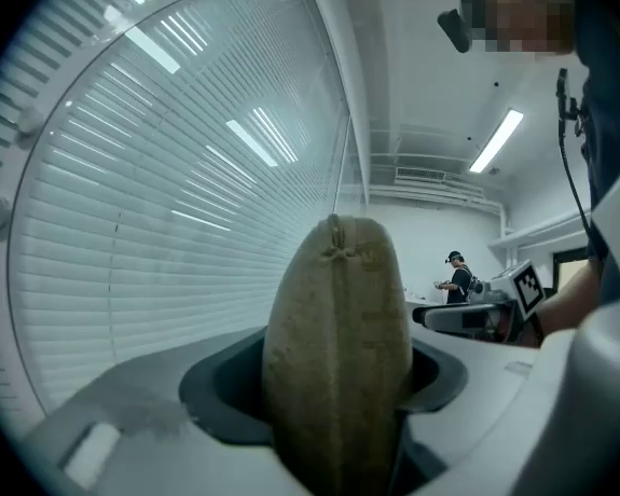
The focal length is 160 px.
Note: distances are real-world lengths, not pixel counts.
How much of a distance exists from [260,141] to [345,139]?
0.961 m

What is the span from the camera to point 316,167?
0.744 m

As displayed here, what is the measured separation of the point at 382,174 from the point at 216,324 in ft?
11.469

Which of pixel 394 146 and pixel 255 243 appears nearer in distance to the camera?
pixel 255 243

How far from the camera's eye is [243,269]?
422 mm

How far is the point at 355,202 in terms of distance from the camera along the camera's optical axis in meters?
1.758

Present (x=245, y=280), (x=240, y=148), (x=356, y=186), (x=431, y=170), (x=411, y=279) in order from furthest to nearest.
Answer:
(x=411, y=279)
(x=431, y=170)
(x=356, y=186)
(x=245, y=280)
(x=240, y=148)

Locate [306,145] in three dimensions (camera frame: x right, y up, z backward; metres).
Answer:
(-0.018, 0.437, -0.620)

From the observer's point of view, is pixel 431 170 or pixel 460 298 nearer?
pixel 460 298

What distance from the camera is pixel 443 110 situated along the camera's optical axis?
1.390 metres

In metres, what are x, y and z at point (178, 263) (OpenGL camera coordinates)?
(-0.245, -0.030, -0.261)

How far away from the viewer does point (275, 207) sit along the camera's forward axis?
51.3 cm

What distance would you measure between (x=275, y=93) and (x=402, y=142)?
113.53 inches

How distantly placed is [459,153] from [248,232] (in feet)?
11.709

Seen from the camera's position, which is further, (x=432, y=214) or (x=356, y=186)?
(x=432, y=214)

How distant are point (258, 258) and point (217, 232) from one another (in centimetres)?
16.3

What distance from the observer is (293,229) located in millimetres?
639

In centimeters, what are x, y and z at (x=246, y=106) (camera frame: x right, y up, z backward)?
(-16.4, 35.2, -31.6)

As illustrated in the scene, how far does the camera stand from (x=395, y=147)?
2390mm

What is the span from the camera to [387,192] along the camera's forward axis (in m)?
2.844

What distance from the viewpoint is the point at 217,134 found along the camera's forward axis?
277 millimetres

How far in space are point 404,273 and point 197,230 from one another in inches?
129.75

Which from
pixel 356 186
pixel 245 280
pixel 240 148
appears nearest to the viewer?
pixel 240 148
